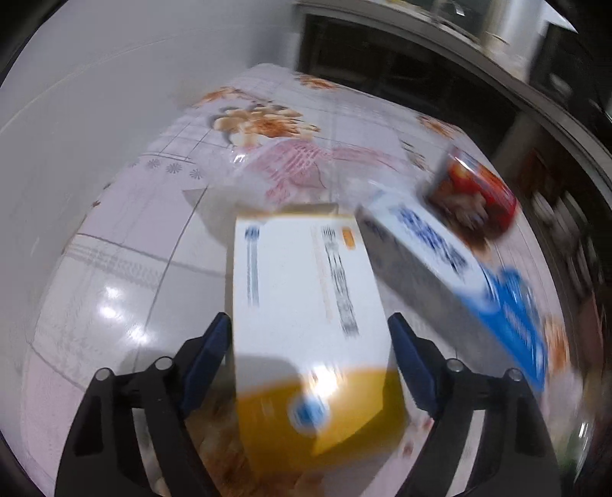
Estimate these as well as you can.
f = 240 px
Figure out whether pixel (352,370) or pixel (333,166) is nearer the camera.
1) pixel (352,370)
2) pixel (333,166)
1
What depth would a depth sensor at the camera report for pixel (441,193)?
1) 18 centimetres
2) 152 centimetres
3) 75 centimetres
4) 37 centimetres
1
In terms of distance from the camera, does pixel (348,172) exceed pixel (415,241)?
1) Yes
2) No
1
